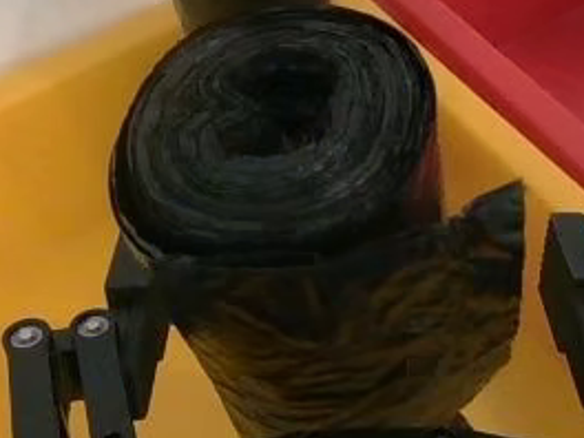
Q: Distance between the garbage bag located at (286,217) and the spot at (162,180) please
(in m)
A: approx 0.020 m
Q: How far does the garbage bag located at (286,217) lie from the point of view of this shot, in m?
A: Depth: 0.108 m.
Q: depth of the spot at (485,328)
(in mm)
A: It's roughly 141 mm from the lens.
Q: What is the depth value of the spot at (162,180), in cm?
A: Depth: 11.8 cm.
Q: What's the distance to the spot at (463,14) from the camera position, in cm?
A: Close to 34.3 cm.
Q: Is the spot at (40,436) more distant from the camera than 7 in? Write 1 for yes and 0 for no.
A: 0
